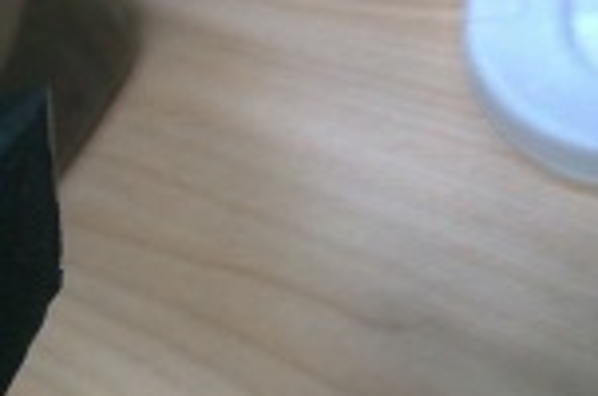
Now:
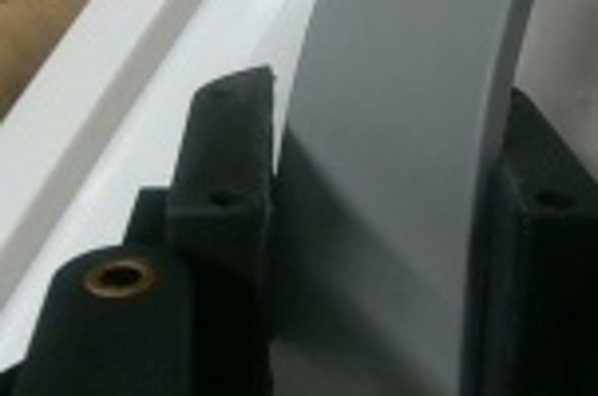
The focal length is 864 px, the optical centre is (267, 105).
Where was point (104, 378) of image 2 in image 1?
on the gripper
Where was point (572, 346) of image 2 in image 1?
on the gripper
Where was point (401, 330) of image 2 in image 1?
out of view
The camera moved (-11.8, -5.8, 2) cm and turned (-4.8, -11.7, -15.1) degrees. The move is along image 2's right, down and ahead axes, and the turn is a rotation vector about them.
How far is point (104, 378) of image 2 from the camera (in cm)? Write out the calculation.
In image 1: it moves with the camera, so can't triangulate
Depth ≈ 6.0 cm
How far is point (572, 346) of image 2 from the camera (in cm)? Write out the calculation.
In image 1: it moves with the camera, so can't triangulate
Depth ≈ 7.7 cm
